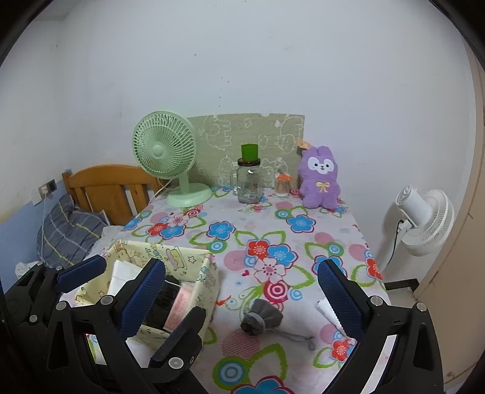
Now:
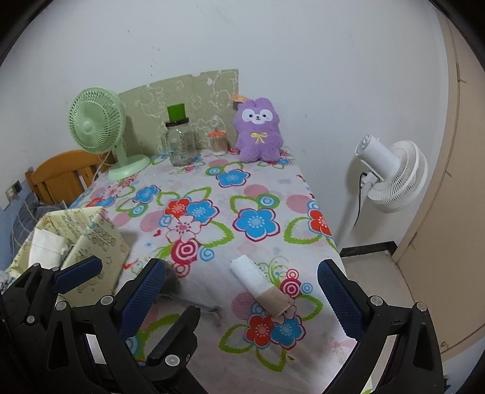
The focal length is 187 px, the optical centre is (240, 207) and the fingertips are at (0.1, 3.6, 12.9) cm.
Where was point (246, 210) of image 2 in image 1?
[320, 257]
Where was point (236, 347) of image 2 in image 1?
[325, 363]
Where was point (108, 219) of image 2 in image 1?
[213, 263]
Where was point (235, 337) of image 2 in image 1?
[324, 356]
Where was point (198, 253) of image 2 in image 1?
[288, 294]
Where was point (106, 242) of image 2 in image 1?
[211, 284]
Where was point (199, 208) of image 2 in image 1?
[279, 251]
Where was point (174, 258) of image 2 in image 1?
[268, 297]
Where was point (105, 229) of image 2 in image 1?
[211, 272]
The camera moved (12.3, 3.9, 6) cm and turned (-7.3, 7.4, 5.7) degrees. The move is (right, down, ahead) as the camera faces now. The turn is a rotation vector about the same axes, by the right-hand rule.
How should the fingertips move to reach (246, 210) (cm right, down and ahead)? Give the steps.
Same point in image 1: (320, 257)
Lens distortion: too large to triangulate
Depth by eye ≈ 35.0 cm
Right of the camera = (x - centre x) × depth / focal length = (246 - 240) × 35.0 / 187 = 1.1 cm
Down from the camera = (y - centre y) × depth / focal length = (210 - 207) × 35.0 / 187 = 0.6 cm
Offset = (right, down, depth) - fingertips = (1.1, 0.6, 35.0) - (0.1, 3.6, 12.9) = (1.0, -3.0, 22.1) cm
Is that point where the fingertips would close? no
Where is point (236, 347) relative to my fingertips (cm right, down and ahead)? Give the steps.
Same point in image 1: (325, 363)
Lens distortion: too large to triangulate
Depth by eye ≈ 16.1 cm
Right of the camera ≈ -0.4 cm
Down from the camera ≈ 15.1 cm
Offset = (right, down, depth) - fingertips = (-0.4, 15.1, 16.1) - (0.1, 3.6, 12.9) = (-0.5, 11.5, 3.2) cm
Is that point where the fingertips would close? no
